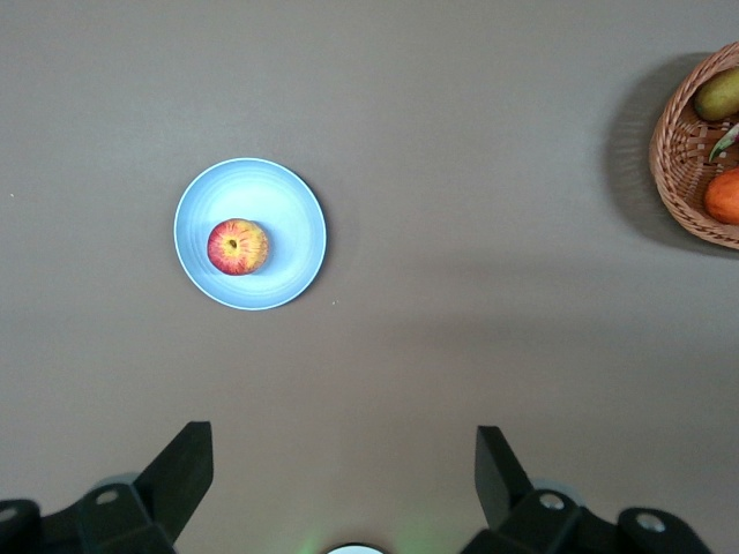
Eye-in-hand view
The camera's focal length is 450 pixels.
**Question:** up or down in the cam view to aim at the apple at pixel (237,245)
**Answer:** I'd say up.

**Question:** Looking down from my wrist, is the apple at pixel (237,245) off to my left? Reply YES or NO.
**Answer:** YES.

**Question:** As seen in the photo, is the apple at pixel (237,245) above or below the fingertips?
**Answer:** In the photo, the apple at pixel (237,245) is above the fingertips.

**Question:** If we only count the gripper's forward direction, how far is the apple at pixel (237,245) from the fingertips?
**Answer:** 39.2 cm along the approach axis.

